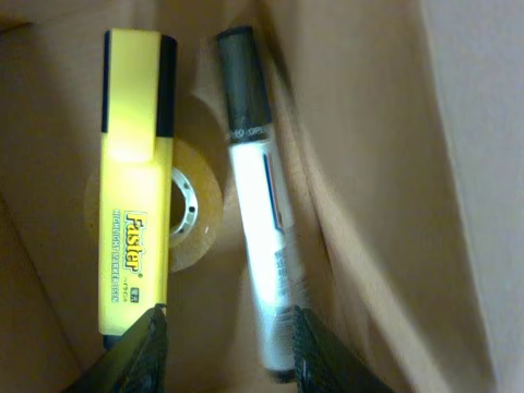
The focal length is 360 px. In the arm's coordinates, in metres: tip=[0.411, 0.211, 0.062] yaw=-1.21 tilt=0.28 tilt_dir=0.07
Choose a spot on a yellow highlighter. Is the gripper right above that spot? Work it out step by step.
Yellow highlighter: at (139, 50)
Going straight down, the gripper lands at: (219, 247)
Gap right in the picture ≈ -0.028 m
Gap up in the picture ≈ 0.078 m
Picture right, in the arm's axes = (cos(yaw), sin(yaw)) = (cos(-1.21), sin(-1.21)) = (0.353, -0.936)
Picture up, in the arm's axes = (-sin(yaw), cos(yaw)) = (0.936, 0.353)
Move = gap right × picture right + gap up × picture up = -0.028 × (0.353, -0.936) + 0.078 × (0.936, 0.353) = (0.063, 0.054) m
Target = tip + move = (0.411, 0.211) + (0.063, 0.054) = (0.474, 0.265) m
Length of the move = √(0.063² + 0.054²) = 0.083 m
Lined up (within 0.02 m)? 0.083 ≥ 0.02, so no
